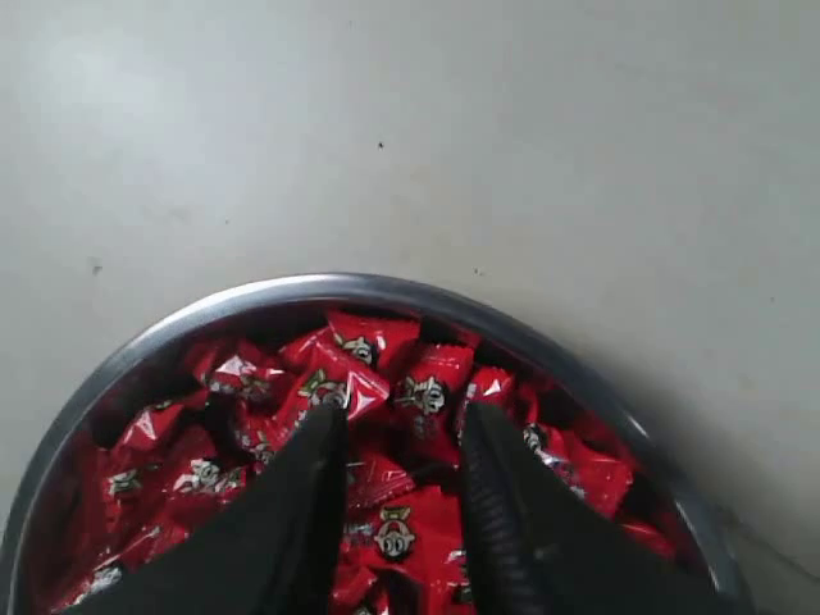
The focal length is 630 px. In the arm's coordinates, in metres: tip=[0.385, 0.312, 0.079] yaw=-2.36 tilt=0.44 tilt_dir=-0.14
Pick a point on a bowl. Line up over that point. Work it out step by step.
Bowl: pixel (274, 310)
Spot straight below the gripper: (471, 381)
Gap right in the image ≈ -0.059 m
Gap up in the image ≈ 0.021 m
Image right, in the arm's axes = (cos(yaw), sin(yaw)) = (cos(-2.36), sin(-2.36)) = (-0.710, -0.704)
Image up, in the arm's axes = (-sin(yaw), cos(yaw)) = (0.704, -0.710)
Move = gap right × image right + gap up × image up = -0.059 × (-0.710, -0.704) + 0.021 × (0.704, -0.710) = (0.057, 0.027) m
Target = tip + move = (0.385, 0.312) + (0.057, 0.027) = (0.442, 0.339) m
Distance to move = √(0.057² + 0.027²) = 0.063 m
Already lined up (within 0.02 m)? 0.063 ≥ 0.02, so no
